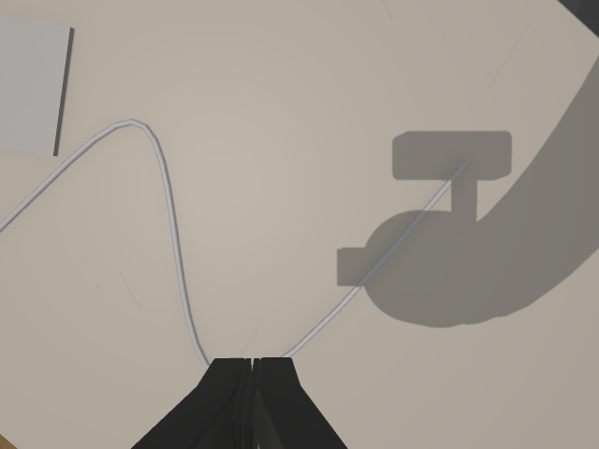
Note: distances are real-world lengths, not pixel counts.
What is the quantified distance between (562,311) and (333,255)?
177 millimetres

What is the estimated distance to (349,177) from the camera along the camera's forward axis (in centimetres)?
39.2

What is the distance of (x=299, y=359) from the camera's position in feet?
1.334

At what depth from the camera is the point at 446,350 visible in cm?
40.4

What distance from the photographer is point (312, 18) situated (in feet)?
1.250

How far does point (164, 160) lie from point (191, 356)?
0.155 metres

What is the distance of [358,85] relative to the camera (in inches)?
15.17

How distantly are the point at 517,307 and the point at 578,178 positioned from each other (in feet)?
0.347

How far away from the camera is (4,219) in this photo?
0.396 meters

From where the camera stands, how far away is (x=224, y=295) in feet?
1.320

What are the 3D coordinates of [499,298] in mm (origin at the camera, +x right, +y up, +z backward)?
(151, -56, -399)

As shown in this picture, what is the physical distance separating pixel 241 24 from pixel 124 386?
0.295 metres

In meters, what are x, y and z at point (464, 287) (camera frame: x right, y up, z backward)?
(0.125, -0.048, -0.399)

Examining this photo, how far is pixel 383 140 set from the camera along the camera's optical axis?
38.9cm

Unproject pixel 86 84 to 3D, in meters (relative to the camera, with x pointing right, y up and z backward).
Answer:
(-0.161, 0.106, -0.388)

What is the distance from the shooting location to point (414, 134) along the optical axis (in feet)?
1.273

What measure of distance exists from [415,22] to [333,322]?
9.08 inches
